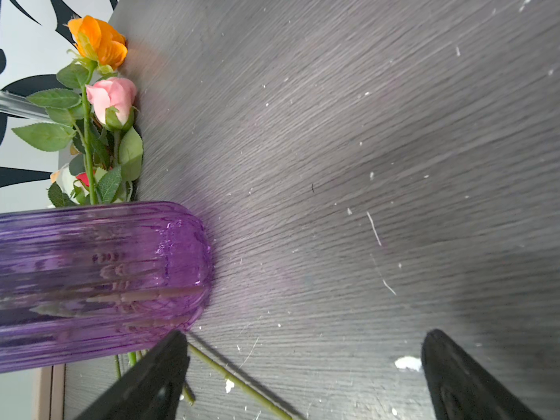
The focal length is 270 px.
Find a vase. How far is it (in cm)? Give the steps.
Position in the image: (65, 279)
Edges: (64, 208), (81, 359)
Apparent size = √((81 − 64)² + (359 − 208)²) = 152 px
Physical size ≈ 8.7 cm
Distance = focal length × physical size ÷ apparent size = 270 × 8.7 ÷ 152 = 15.5 cm
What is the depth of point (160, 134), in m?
0.301
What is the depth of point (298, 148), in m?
0.170
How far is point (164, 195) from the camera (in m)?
0.280
